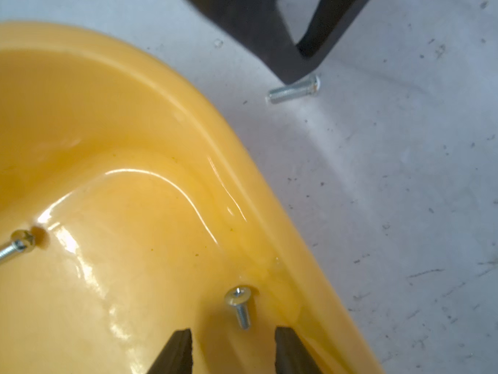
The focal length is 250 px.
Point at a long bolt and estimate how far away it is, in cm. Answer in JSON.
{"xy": [307, 87], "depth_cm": 12.2}
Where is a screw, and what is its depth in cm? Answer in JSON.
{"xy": [22, 241], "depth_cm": 10.0}
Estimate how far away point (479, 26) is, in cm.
12.9
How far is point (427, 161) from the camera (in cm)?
12.5
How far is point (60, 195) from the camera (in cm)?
10.6
